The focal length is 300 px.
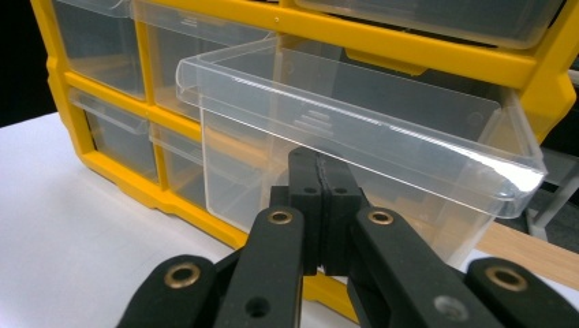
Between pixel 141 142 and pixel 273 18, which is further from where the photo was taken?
pixel 141 142

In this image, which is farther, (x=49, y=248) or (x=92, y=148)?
(x=92, y=148)

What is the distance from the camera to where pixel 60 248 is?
0.875 feet

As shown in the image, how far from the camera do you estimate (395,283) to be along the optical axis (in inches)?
2.16

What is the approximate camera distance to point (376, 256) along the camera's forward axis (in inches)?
2.48

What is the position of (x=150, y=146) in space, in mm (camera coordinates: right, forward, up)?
(-132, 284, 16)

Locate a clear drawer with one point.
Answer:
[355, 129]

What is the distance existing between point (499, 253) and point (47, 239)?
469 millimetres

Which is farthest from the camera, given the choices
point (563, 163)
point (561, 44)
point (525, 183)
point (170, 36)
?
point (563, 163)

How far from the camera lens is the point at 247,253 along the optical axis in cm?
6.1

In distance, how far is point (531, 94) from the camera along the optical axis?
0.118 meters

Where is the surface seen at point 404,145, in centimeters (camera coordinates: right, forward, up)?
(3.2, 8.3, 0.5)

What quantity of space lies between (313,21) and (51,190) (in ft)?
1.107

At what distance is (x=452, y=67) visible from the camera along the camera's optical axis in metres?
0.132

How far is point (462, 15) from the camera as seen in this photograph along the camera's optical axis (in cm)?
12.7

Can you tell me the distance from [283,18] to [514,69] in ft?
0.362

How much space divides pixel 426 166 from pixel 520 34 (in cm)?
8.7

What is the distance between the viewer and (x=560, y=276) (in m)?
0.321
